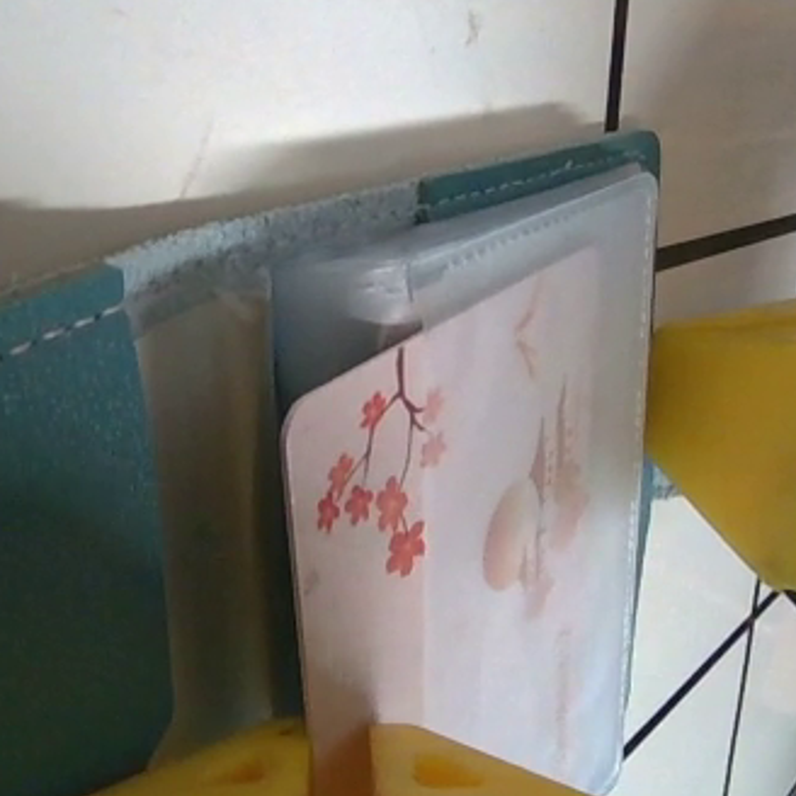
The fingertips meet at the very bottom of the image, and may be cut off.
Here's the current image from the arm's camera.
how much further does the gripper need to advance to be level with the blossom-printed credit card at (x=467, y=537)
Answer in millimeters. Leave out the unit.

14

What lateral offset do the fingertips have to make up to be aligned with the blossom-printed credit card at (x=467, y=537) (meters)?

right 0.013

